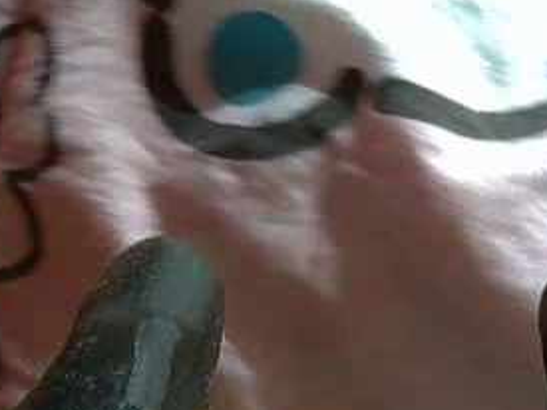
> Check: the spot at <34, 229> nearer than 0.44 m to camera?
yes
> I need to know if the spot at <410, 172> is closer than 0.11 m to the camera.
no
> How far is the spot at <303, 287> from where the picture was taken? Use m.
About 0.205 m from the camera.
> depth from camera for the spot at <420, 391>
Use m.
0.201 m, roughly.
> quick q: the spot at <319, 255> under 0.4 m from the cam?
yes
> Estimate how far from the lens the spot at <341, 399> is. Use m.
0.209 m or so.
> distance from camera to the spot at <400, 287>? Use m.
0.197 m.
